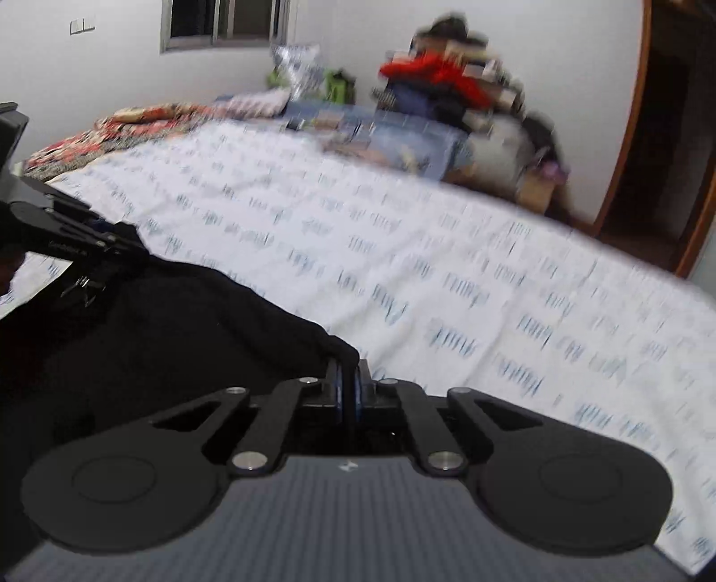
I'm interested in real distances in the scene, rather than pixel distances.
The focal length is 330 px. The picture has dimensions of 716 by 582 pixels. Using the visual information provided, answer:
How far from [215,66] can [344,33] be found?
1185 mm

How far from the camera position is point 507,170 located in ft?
5.745

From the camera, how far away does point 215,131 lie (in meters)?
0.747

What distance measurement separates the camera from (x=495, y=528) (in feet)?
0.126

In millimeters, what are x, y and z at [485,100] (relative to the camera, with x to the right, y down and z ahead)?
(821, -1146, 1692)

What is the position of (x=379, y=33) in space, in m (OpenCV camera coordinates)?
(0.230, -2.084, 2.149)

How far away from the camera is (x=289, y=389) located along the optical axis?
0.288 feet

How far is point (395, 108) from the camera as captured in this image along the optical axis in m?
1.730

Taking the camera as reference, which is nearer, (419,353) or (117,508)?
(117,508)

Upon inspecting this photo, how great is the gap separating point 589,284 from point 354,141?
2.366 feet

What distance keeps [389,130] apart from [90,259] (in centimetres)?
103.2

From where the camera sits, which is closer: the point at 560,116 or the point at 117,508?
the point at 117,508

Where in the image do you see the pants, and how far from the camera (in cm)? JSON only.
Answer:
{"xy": [157, 336], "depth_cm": 18.1}

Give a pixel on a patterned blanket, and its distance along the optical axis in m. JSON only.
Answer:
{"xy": [112, 130], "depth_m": 0.950}

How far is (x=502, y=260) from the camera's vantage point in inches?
13.42

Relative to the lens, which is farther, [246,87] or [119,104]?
[246,87]

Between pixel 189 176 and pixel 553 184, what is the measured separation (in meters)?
2.088

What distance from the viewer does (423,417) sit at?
0.071 meters

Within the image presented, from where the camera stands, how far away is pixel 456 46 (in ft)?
5.305
